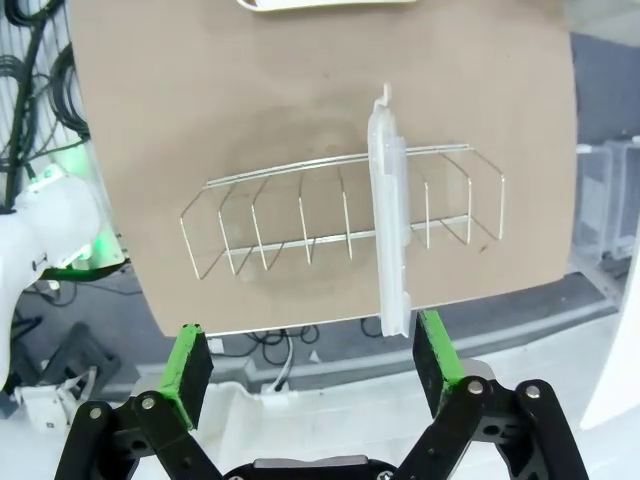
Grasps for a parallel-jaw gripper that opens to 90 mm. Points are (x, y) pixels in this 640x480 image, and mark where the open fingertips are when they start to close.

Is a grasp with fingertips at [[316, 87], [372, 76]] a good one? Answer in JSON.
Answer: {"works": false, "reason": "misses"}

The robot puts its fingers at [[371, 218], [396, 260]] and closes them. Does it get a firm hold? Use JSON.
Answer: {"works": false, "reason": "too_narrow"}

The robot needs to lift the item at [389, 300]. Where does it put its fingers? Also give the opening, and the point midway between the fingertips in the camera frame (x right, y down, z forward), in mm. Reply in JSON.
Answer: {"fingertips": [[357, 222], [409, 216]], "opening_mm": 40, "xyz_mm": [48, -21, 269]}

